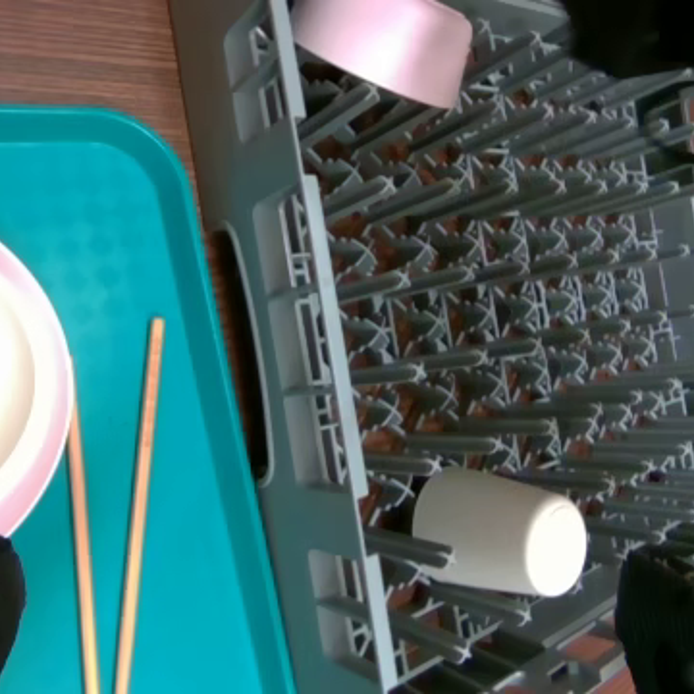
What are the components, in inches, of the vector that starts at the fingertips and ends at the small white cup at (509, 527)? Use camera axes x right, y up, z forward.
Answer: (4.3, -2.7, 10.2)
